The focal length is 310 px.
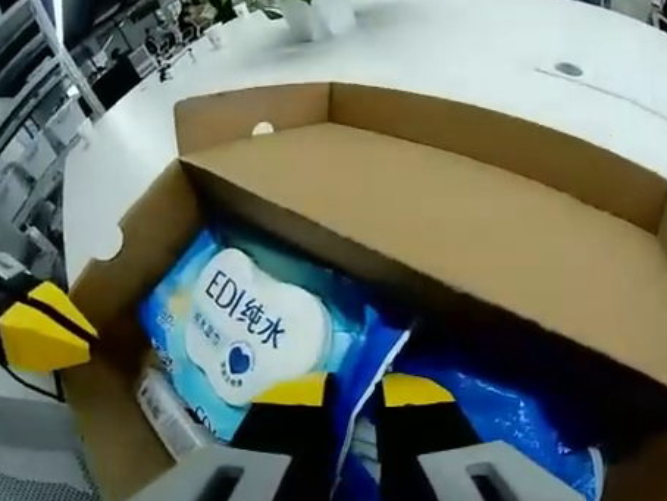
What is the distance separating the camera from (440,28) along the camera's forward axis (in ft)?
1.33

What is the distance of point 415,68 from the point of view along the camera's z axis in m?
0.34

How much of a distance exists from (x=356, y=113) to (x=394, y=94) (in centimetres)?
4.3

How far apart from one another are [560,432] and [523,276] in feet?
0.20

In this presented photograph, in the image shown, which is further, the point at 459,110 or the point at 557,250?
the point at 459,110

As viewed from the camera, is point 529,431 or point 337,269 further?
point 337,269

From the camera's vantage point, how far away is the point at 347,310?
0.426 feet

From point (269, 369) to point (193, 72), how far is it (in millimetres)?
902

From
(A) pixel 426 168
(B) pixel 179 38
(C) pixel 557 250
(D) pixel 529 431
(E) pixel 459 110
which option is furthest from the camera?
(B) pixel 179 38

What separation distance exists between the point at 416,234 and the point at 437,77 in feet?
0.99

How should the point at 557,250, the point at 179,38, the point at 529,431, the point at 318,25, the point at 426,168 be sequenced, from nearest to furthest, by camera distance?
the point at 529,431
the point at 557,250
the point at 426,168
the point at 318,25
the point at 179,38

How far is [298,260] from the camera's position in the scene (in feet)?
0.51

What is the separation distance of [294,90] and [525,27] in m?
0.45

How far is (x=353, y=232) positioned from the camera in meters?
0.10

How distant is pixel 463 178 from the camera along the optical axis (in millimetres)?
164

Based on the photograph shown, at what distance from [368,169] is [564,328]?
0.13m

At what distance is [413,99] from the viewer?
0.706 ft

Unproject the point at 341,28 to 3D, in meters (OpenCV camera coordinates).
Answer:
(0.010, -0.443, 0.506)

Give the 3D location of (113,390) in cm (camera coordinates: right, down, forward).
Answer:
(-14.7, 9.4, 15.2)

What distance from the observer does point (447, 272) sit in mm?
86

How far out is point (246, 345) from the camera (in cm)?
14.6

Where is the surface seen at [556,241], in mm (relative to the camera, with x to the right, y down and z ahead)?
(92, -3, 105)

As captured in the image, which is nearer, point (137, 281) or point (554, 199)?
point (554, 199)
